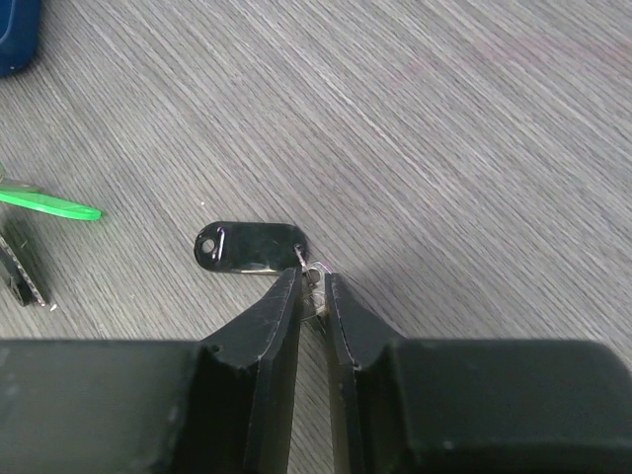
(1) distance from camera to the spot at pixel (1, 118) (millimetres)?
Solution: 191 mm
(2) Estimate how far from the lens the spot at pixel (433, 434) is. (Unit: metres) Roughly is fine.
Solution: 0.03 m
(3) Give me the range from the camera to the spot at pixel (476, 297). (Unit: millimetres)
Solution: 149 mm
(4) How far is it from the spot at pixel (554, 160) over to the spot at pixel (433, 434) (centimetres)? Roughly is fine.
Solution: 16 cm
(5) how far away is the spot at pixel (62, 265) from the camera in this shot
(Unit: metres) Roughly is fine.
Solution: 0.17 m
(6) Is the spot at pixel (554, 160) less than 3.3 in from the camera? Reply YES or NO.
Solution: NO
